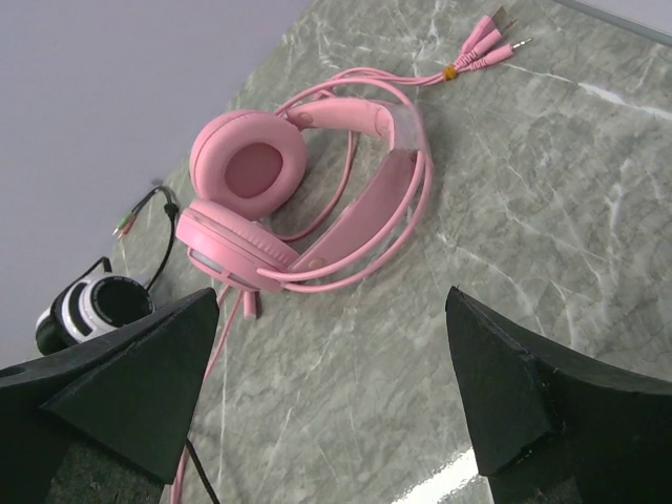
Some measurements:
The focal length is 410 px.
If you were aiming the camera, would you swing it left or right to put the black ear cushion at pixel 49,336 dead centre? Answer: Left.
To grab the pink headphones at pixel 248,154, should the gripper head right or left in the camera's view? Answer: Left.
